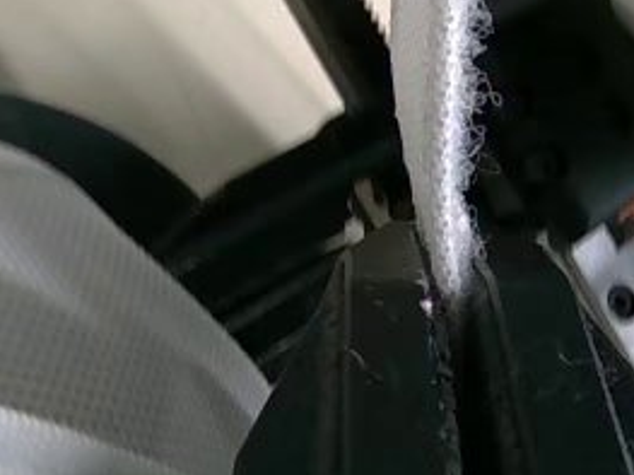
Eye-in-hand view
the spot at pixel (61, 447) depth value: 7.8 centimetres
lens-to-spot at pixel (492, 184) distance: 13.4 centimetres
the spot at pixel (451, 283) distance from lens: 8.2 centimetres
the spot at pixel (20, 63) z-depth: 19.9 centimetres
the spot at pixel (44, 90) camera range: 20.0 centimetres
the spot at pixel (451, 283)–the spot at pixel (492, 184) distance: 5.5 centimetres
the spot at pixel (558, 22) z distance from camera: 13.8 centimetres
depth of the spot at pixel (331, 66): 16.9 centimetres
